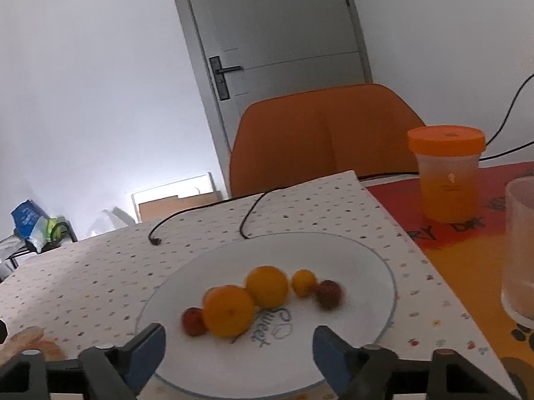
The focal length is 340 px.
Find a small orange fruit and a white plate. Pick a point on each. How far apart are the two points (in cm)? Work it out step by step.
Small orange fruit: at (303, 282), depth ≈ 29.1 cm
White plate: at (354, 268), depth ≈ 28.1 cm
Difference across the image ≈ 4.6 cm
Depth difference = 29.1 − 28.1 = 1.0 cm
Straight-line distance = √(difference across the image² + depth difference²) = √(4.6² + 1.0²) = 4.7 cm
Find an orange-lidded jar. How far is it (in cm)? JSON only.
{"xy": [448, 172], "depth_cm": 32.8}
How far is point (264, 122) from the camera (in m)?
0.732
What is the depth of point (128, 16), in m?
1.411
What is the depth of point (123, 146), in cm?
173.2
